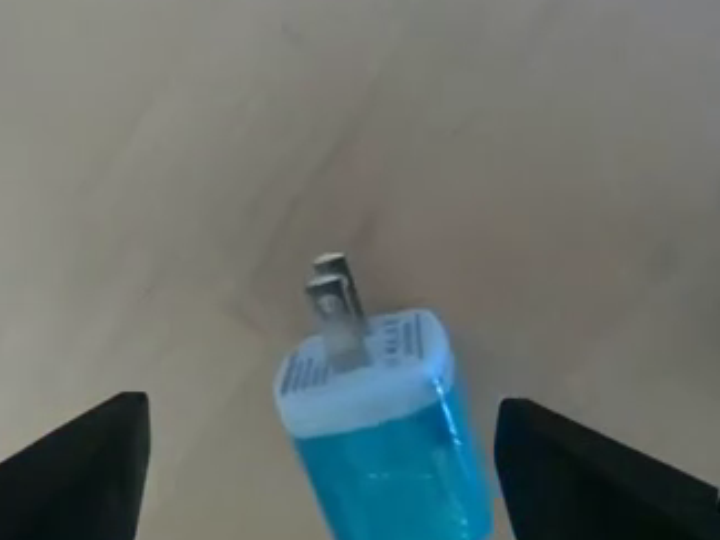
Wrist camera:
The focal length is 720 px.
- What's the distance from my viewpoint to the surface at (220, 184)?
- Estimated at 13.1 centimetres.
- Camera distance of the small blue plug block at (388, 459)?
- 11.5 centimetres or so.
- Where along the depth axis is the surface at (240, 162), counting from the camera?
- The depth is 13.1 centimetres.
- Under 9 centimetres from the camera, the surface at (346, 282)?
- no
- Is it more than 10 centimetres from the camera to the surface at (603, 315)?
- yes
